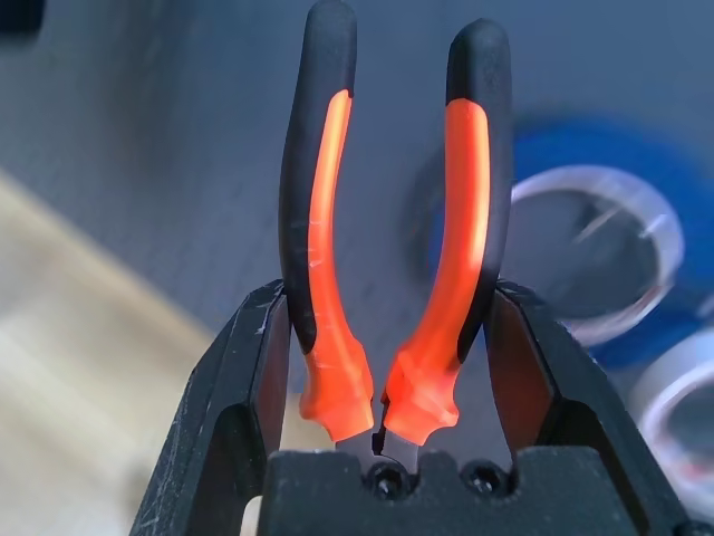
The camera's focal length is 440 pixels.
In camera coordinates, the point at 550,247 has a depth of 20.2 cm.
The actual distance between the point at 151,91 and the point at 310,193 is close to 20.2 cm.
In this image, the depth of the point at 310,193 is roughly 11.3 cm.
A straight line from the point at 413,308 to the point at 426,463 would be 19.0 cm long.
